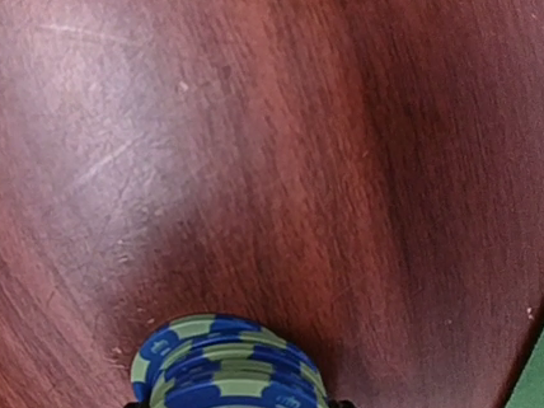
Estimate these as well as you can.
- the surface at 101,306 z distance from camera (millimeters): 89
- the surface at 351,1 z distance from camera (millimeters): 72
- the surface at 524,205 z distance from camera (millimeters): 86
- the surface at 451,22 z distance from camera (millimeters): 74
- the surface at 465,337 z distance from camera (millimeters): 96
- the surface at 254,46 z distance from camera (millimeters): 74
